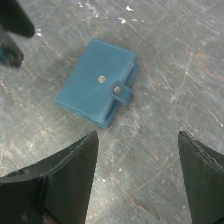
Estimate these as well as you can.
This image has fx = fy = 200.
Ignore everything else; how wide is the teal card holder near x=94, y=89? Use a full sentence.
The true width of the teal card holder near x=94, y=89 is 8.5 centimeters.

